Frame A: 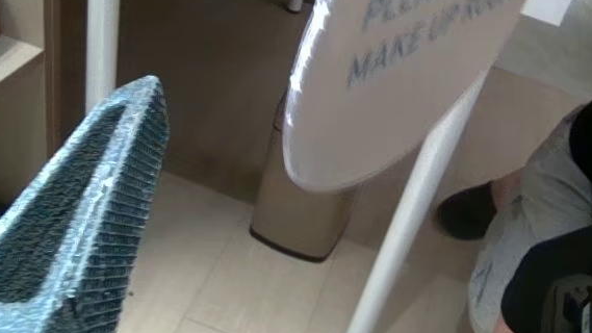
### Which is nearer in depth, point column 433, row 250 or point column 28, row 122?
Point column 28, row 122

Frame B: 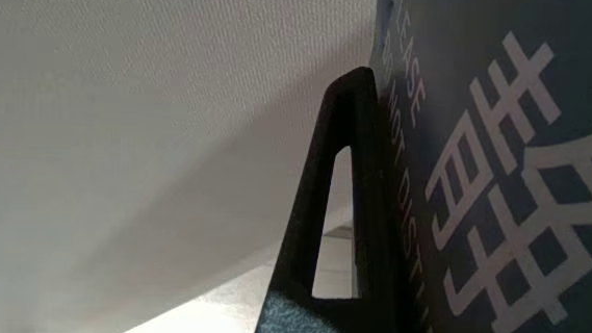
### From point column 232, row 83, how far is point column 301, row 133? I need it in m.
0.05 metres

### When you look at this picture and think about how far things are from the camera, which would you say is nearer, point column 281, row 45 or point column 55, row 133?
Point column 281, row 45

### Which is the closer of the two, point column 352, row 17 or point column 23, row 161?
Point column 352, row 17

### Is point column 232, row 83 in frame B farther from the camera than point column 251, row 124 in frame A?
No

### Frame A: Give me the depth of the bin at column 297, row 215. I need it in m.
1.23 metres

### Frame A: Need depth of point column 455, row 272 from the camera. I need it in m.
1.37 metres

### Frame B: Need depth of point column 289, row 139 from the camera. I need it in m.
0.30 metres

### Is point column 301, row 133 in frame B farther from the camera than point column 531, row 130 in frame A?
No

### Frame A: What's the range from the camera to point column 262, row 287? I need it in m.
1.23 metres

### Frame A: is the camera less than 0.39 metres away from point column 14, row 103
No

